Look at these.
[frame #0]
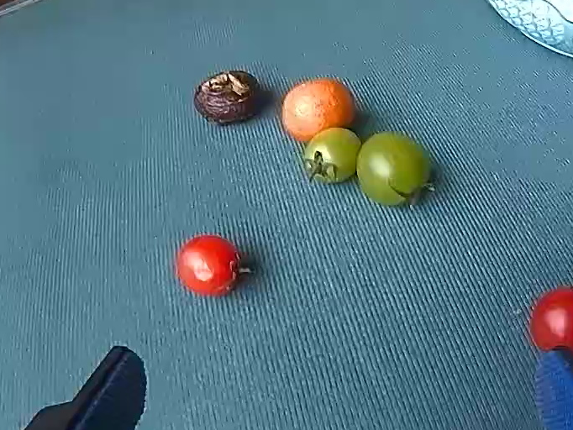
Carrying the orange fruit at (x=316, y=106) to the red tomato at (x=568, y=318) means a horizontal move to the right in the frame.
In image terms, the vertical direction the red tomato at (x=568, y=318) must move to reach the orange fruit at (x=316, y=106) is up.
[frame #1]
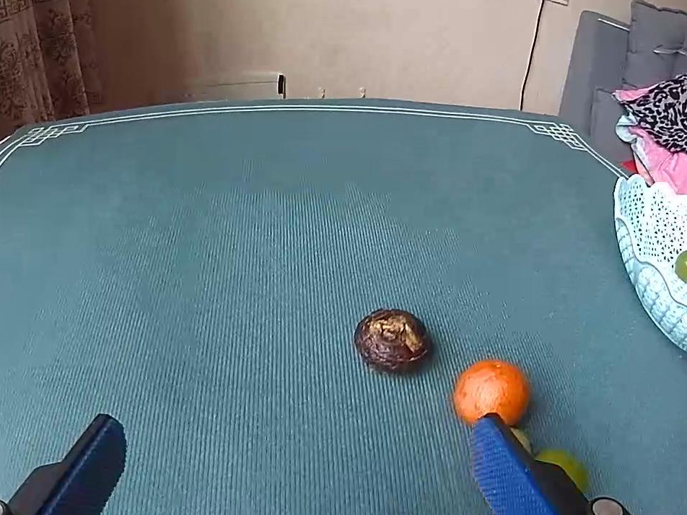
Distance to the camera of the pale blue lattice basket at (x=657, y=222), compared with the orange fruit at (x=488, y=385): farther.
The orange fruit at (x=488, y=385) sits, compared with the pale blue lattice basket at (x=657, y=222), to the left in the photo.
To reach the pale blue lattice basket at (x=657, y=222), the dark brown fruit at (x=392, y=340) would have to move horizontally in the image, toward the right.
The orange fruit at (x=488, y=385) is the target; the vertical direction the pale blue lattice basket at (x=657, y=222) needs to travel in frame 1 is down.
